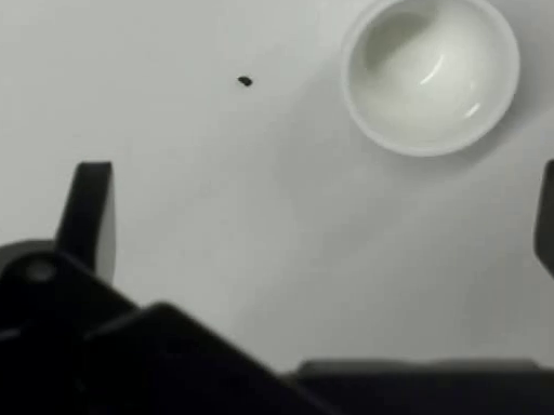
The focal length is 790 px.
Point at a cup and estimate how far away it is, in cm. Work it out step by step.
Pixel: (429, 56)
Edges: (367, 135), (488, 3)
Span in pixels = √((488 − 367)² + (135 − 3)²) = 179 px
Physical span ≈ 7.0 cm
Distance from the camera = focal length × physical span / span in pixels = 790 × 7.0 / 179 = 30.9 cm
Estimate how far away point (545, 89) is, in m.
0.334
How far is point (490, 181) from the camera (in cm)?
34.5
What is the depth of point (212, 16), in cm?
33.1
